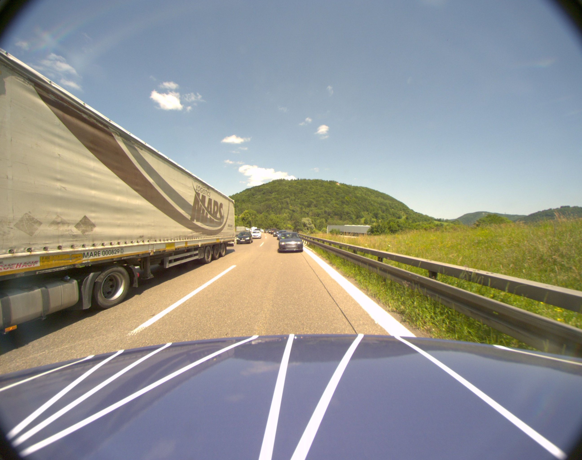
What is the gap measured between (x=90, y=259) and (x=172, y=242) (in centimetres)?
293

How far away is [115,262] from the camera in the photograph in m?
4.51

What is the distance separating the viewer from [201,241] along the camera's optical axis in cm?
915

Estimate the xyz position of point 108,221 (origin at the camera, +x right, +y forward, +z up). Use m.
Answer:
(-3.93, 4.37, 0.24)

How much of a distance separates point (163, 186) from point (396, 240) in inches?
874

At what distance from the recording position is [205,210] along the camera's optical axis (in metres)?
9.97

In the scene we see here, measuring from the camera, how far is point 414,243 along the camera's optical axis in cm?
1769

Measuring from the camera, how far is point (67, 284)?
3.88m

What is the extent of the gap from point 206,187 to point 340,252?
7.05 meters

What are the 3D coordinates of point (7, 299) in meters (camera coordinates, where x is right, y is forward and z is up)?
(-4.16, 2.98, -0.97)

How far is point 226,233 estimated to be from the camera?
13280 millimetres

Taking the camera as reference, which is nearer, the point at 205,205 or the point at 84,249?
the point at 84,249

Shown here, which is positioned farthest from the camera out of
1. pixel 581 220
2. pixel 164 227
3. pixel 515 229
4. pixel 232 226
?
pixel 232 226

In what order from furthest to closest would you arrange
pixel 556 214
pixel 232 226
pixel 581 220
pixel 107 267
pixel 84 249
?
pixel 232 226 → pixel 556 214 → pixel 581 220 → pixel 107 267 → pixel 84 249

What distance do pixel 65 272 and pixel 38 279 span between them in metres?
0.38

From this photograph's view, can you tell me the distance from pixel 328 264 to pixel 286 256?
3.96 meters

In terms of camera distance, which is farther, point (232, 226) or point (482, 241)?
point (232, 226)

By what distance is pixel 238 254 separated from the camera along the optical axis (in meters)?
14.5

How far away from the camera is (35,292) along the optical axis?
10.8ft

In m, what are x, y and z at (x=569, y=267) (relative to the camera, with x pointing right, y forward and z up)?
(6.13, 4.51, -0.78)

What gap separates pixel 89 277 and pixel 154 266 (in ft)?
10.5

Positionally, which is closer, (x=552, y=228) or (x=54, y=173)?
(x=54, y=173)

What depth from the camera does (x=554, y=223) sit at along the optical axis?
9357 mm
